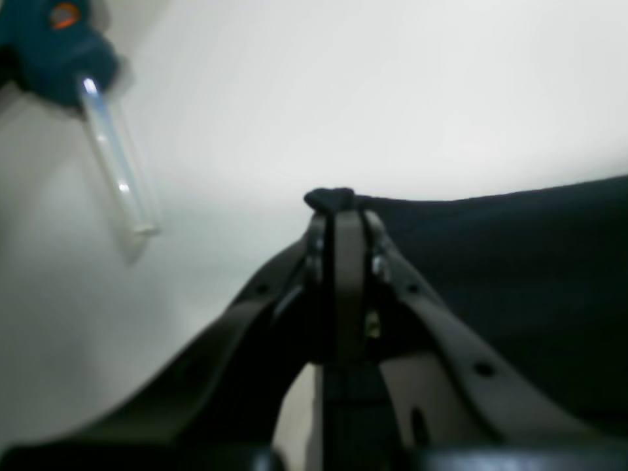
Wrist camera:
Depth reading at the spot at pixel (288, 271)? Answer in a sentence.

From the look of it, the spot at pixel (288, 271) is 9.4cm from the camera.

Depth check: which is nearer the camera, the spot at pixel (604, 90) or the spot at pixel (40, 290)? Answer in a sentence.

Between the spot at pixel (604, 90) and the spot at pixel (40, 290), the lens is nearest to the spot at pixel (604, 90).

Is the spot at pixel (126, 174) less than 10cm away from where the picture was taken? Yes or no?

No

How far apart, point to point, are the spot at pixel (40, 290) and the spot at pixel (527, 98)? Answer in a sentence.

Between the spot at pixel (40, 290) and the spot at pixel (527, 98), the distance is 31.8cm.

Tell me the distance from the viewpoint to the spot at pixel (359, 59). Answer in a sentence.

Along the camera's viewing axis, the spot at pixel (359, 59) is 22.4cm out.

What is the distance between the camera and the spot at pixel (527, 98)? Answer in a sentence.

The spot at pixel (527, 98) appears at a camera distance of 20.4cm.

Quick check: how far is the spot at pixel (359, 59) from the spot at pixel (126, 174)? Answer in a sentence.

In the real scene, the spot at pixel (359, 59) and the spot at pixel (126, 174) are separated by 16.2cm, point to point.

